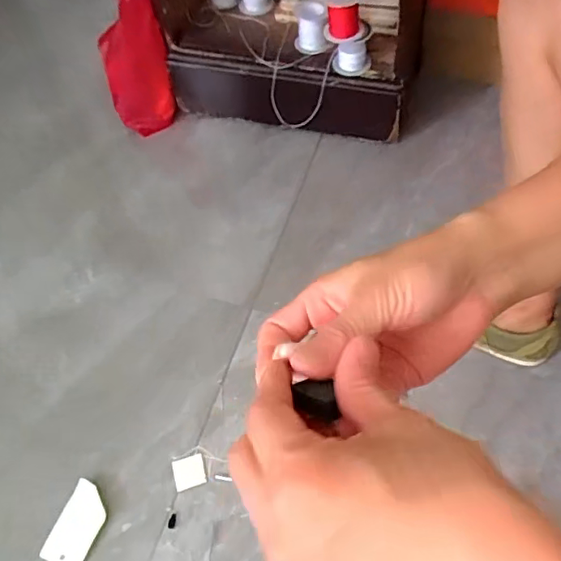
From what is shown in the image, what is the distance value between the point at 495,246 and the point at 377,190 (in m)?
0.561

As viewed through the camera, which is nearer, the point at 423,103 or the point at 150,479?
the point at 150,479

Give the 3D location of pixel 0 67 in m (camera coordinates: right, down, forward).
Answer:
(-0.649, -0.495, 1.289)

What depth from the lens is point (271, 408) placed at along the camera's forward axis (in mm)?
199

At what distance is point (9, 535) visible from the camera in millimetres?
626

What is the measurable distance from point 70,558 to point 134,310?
0.300 metres

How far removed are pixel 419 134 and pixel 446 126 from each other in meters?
0.048

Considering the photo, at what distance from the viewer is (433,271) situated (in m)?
0.249

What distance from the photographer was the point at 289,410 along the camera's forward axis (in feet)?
0.656

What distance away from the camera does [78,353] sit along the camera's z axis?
72.4 cm

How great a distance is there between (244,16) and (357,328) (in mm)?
796

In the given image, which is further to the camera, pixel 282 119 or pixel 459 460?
pixel 282 119

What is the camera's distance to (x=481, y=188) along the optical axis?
31.04 inches

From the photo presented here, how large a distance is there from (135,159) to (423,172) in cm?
46.6

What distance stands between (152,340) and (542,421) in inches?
19.89

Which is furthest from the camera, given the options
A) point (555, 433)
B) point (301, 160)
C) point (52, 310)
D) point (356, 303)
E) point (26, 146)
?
point (26, 146)

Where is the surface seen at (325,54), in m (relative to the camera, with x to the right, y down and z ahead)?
(0.066, -0.330, 0.782)

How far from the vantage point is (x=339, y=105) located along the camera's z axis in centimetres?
82.1

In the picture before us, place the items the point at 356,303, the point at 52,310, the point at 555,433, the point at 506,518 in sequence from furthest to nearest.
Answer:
the point at 52,310 → the point at 555,433 → the point at 356,303 → the point at 506,518

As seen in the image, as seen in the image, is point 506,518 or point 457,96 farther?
point 457,96

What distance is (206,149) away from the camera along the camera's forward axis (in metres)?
0.917

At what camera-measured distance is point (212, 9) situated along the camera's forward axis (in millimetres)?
866

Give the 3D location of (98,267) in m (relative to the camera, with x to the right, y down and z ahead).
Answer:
(-0.267, -0.020, 0.811)
